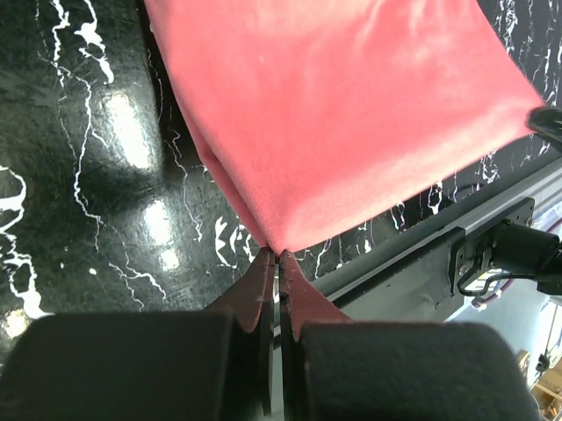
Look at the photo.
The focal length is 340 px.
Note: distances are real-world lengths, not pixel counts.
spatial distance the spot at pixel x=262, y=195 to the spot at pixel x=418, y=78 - 15.4 centimeters
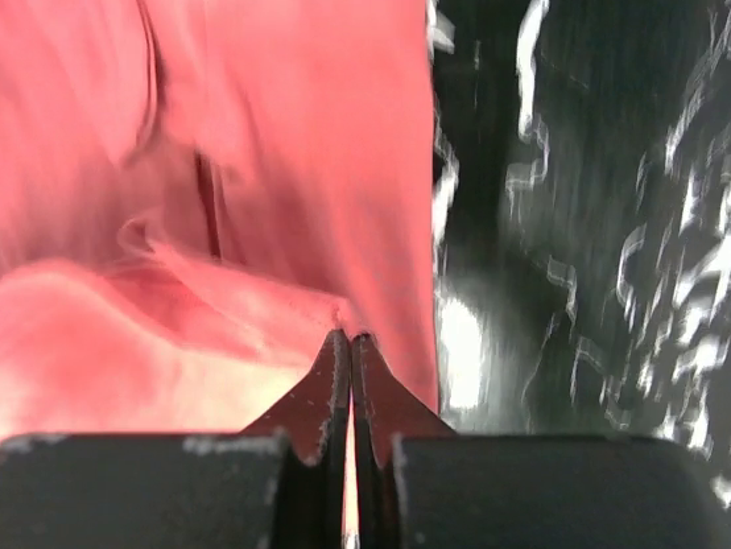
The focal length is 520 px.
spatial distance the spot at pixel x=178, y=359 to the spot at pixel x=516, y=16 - 19.3 centimeters
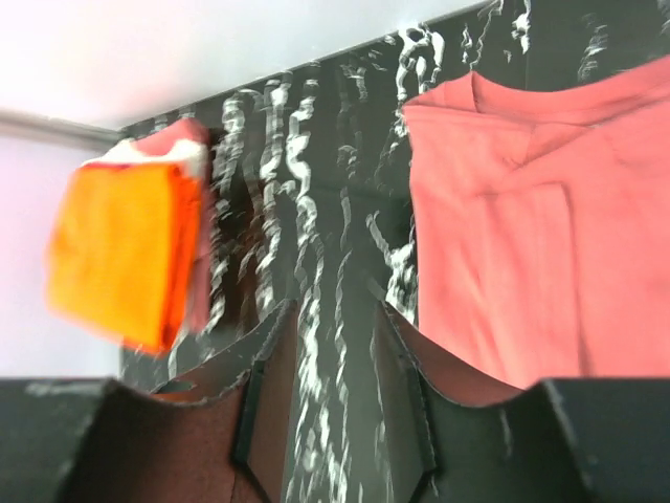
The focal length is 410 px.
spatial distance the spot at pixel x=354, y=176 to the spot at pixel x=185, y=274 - 22.6 centimeters
